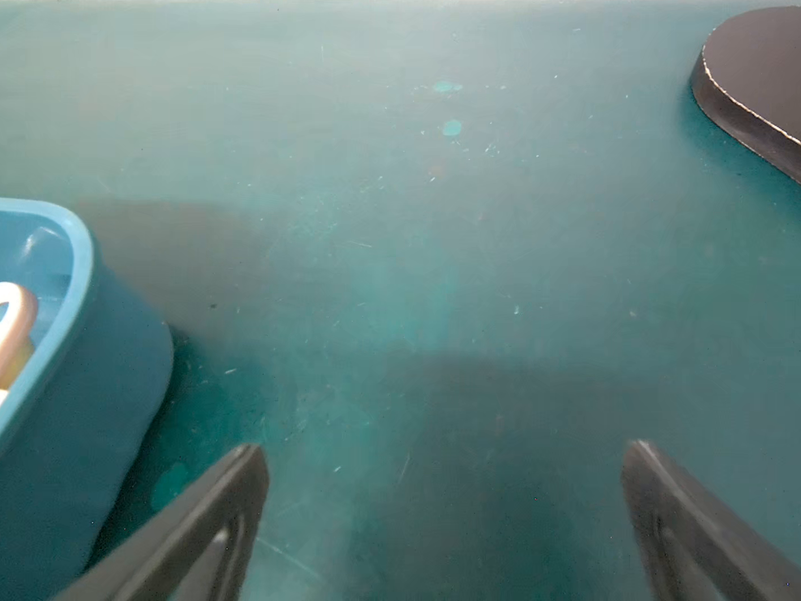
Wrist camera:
Is the blue storage box at column 79, row 274 less than 4.9 cm from where the fingers end? Write 1 for yes and 0 for no.
=> 0
